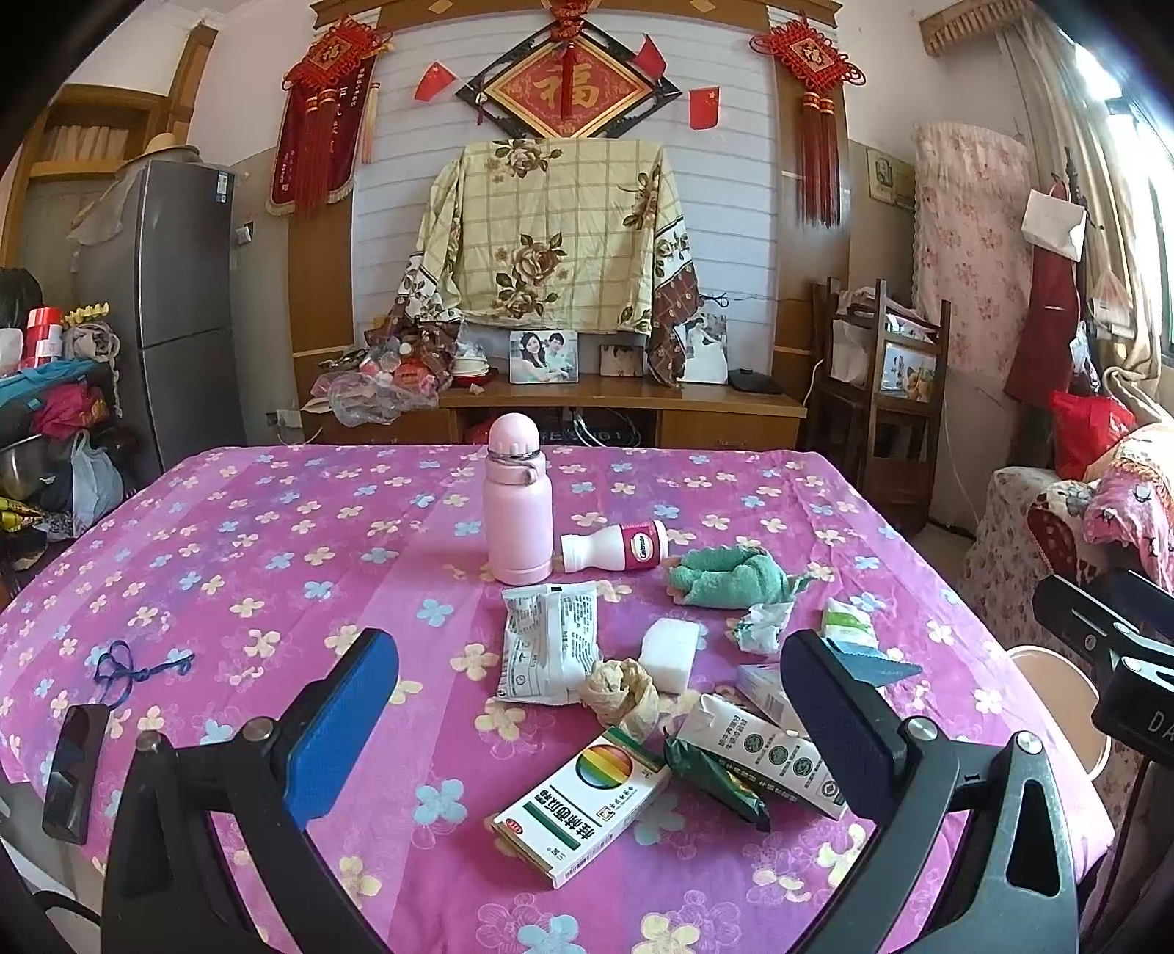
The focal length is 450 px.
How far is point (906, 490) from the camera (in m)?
1.326
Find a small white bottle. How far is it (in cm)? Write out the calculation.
Position in the image: (613, 547)
Edge pixels: (560, 555), (668, 543)
Size in the image = √((668 - 560)² + (555 - 543)²) = 109 px
Real size ≈ 11.1 cm
Distance from the camera = focal length · real size / size in the image = 450 · 11.1 / 109 = 45.8 cm
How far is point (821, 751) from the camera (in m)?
0.078
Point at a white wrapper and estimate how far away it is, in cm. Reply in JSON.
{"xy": [547, 643], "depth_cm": 33.9}
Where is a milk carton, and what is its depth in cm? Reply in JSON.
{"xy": [764, 753], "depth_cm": 21.8}
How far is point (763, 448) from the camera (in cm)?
152.9
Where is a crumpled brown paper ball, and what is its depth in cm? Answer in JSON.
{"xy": [621, 690], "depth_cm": 27.7}
